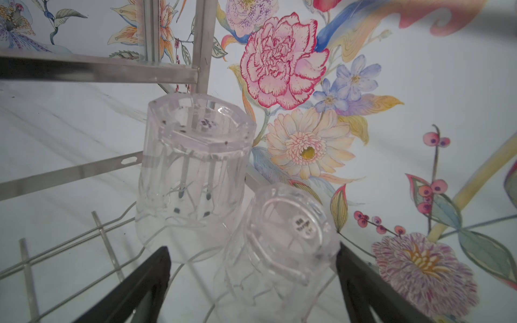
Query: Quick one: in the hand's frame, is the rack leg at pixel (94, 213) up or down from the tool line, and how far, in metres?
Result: down by 0.051
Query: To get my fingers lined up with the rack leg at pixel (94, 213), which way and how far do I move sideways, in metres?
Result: left by 0.163
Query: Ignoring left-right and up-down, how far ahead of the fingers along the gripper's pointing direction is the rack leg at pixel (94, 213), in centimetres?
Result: 8.3
